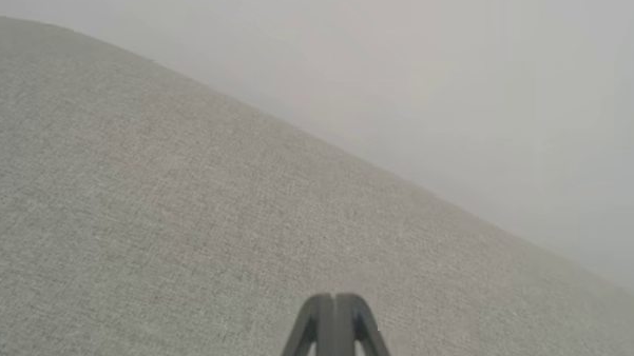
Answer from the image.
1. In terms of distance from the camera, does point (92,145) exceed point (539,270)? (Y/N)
N.
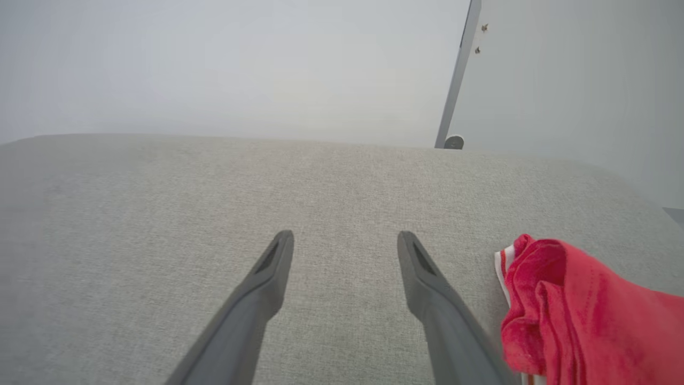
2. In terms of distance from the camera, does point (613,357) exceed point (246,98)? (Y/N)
N.
